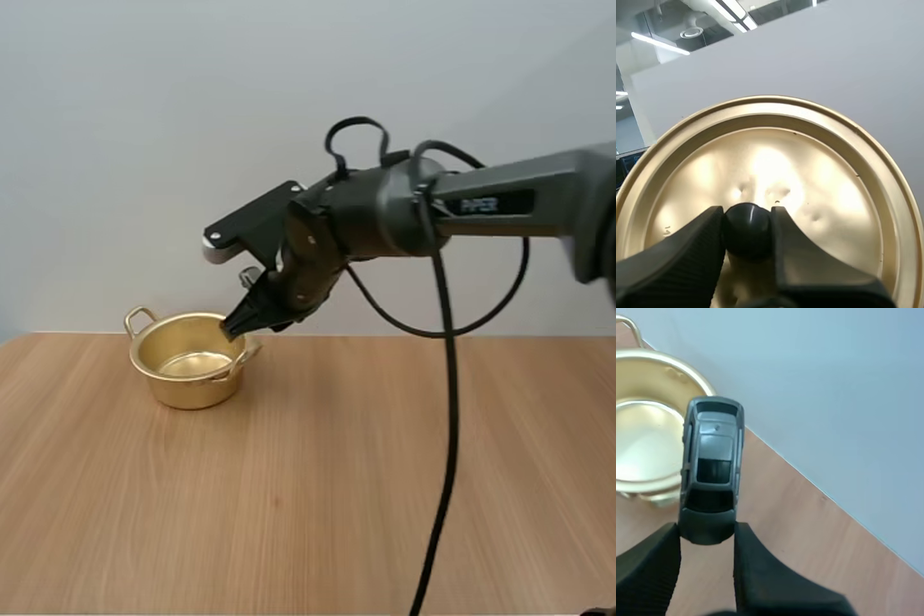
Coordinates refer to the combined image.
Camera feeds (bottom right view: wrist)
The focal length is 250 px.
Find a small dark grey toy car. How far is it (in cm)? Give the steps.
Position in the image: (710, 469)
Edges: (707, 543), (715, 396)
Size in pixels = √((715 - 707)² + (543 - 396)²) = 147 px
Physical size ≈ 6.6 cm
Distance = focal length · physical size / size in pixels = 250 · 6.6 / 147 = 11.2 cm
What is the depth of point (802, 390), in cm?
25.3
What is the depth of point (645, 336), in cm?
36.2
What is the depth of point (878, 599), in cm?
29.9
